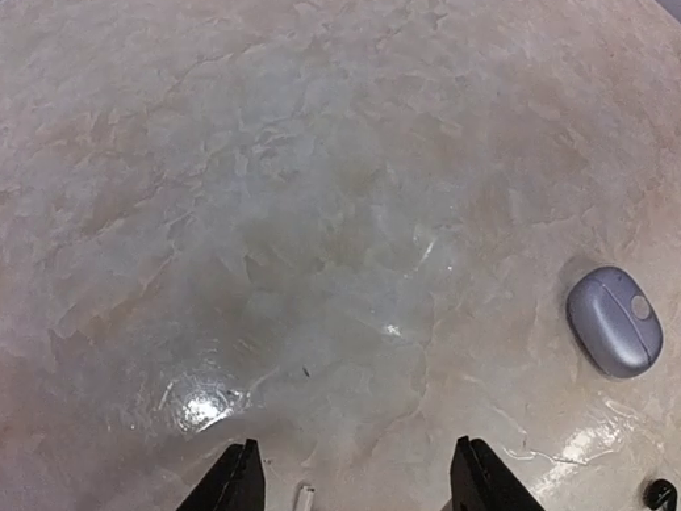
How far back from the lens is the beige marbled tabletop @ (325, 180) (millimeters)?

250mm

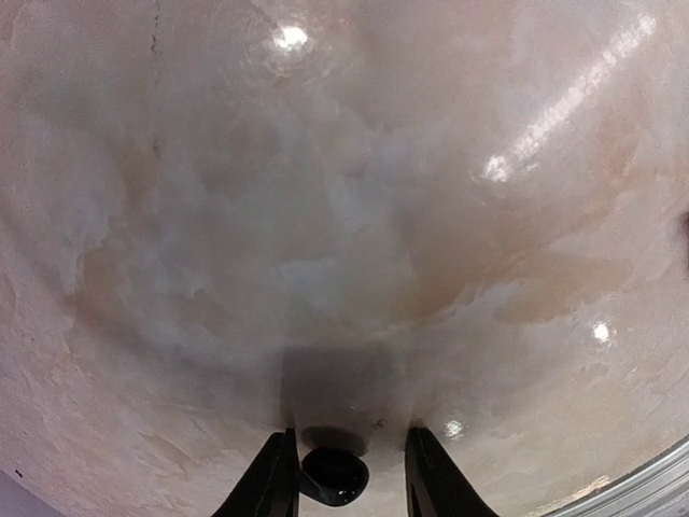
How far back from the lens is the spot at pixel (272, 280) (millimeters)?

71mm

